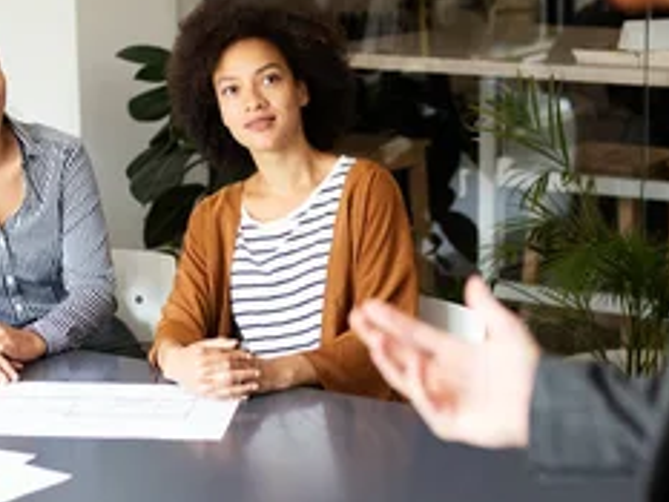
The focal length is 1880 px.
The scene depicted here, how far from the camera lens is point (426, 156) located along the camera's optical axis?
5196mm

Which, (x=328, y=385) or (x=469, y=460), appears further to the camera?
(x=328, y=385)

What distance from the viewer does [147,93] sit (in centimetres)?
484

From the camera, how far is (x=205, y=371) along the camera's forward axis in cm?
282

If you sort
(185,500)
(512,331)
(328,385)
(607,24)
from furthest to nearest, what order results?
1. (607,24)
2. (328,385)
3. (185,500)
4. (512,331)

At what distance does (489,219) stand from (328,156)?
68.5 inches

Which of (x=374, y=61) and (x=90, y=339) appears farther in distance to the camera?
(x=374, y=61)

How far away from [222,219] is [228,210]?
0.02 meters

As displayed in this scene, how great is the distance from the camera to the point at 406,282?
3321 millimetres

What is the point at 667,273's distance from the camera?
14.6 ft

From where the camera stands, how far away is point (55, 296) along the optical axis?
3.67m

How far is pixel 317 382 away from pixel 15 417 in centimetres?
52

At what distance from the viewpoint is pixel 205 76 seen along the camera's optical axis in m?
3.60

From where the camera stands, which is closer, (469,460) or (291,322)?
(469,460)

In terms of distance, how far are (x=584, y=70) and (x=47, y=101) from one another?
4.63 feet

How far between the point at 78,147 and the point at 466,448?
1.47 meters

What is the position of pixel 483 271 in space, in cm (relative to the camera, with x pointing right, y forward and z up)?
(41, 518, -6)

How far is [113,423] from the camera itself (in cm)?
271

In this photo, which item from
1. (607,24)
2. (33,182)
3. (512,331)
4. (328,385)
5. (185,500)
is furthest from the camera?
(607,24)

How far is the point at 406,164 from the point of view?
5.19 meters

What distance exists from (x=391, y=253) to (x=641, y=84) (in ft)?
5.66

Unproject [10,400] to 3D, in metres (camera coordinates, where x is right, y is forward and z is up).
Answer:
(-0.50, 2.86, -0.23)

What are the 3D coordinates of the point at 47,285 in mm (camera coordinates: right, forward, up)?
(-559, 3656, -67)
